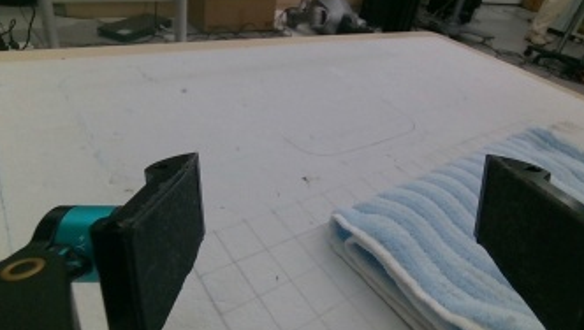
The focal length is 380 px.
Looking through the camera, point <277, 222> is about 0.23 meters away.
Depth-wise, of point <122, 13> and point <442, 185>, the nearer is point <442, 185>.
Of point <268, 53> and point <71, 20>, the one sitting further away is point <71, 20>.
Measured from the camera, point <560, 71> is 2.93 meters away.
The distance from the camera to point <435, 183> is 0.28 meters.
